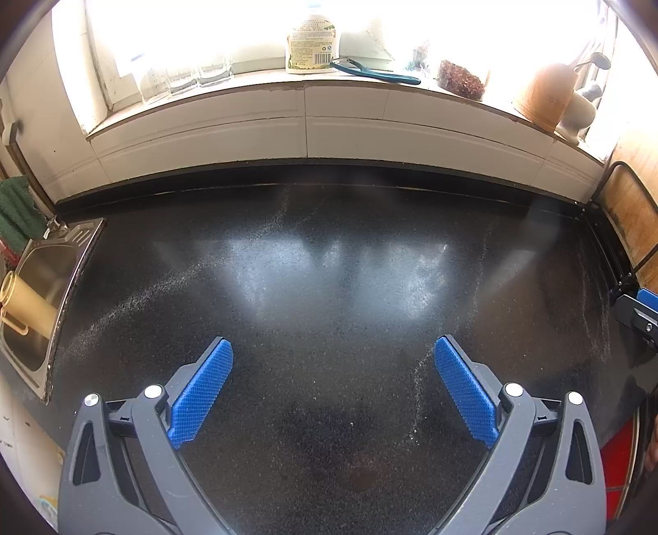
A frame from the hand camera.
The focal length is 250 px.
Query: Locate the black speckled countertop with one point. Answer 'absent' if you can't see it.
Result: x=329, y=268
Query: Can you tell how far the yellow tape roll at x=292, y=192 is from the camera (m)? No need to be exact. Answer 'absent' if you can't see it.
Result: absent
